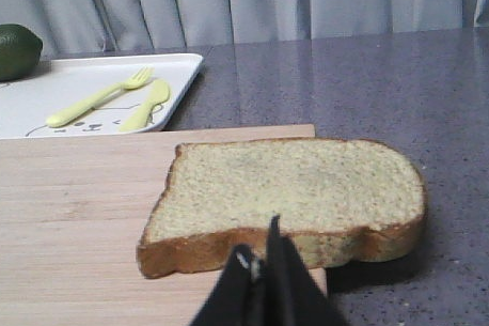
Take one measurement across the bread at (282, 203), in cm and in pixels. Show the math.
Real span ~ 13.7 cm
Edge pixels: (152, 212), (425, 195)
Span in the image = sqrt((425 - 152)**2 + (212 - 195)**2) = 274 px
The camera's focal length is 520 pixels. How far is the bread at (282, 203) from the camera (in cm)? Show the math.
Depth = focal length * real span / span in the image = 520 * 13.7 / 274 = 26.0 cm
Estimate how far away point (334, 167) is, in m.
0.295
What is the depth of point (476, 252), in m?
0.268
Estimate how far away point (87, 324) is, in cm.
22.1
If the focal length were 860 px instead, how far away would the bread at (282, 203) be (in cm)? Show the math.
Depth = focal length * real span / span in the image = 860 * 13.7 / 274 = 43.0 cm
